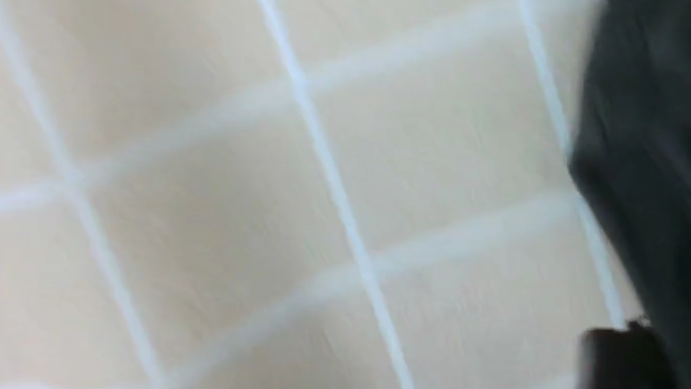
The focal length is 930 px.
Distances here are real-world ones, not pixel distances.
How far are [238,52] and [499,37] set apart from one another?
0.049m

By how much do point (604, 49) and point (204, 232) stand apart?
0.084 metres

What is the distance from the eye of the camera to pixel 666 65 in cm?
17.6

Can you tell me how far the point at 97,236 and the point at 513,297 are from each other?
0.270ft

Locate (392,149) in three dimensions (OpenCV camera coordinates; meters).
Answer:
(0.009, -0.009, 0.183)

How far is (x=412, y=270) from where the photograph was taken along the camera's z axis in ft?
0.624

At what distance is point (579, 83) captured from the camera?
0.179m

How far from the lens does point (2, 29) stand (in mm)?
172

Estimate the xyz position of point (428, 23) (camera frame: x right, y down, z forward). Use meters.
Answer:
(0.016, -0.033, 0.176)

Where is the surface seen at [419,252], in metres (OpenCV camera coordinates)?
(0.015, 0.012, 0.189)

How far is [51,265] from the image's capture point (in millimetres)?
184

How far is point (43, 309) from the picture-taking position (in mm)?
187

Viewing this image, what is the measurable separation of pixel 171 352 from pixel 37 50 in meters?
0.061

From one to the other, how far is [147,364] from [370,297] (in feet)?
0.147

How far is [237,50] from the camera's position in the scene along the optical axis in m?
0.177

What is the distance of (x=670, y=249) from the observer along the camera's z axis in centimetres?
18.5

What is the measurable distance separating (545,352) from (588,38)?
2.62 inches

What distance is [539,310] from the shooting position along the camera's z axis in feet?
0.632
